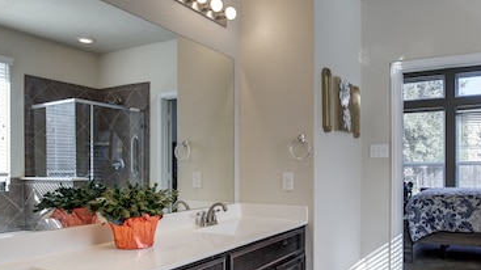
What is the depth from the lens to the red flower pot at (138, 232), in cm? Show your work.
Edge pixels: (110, 228), (161, 218)
True span across the line of sight ≈ 23.6 cm
Span in the image = √((161 - 110)² + (228 - 218)²) = 52 px
Focal length ≈ 400 px
Depth = focal length · true span / span in the image = 400 · 23.6 / 52 = 181.5 cm
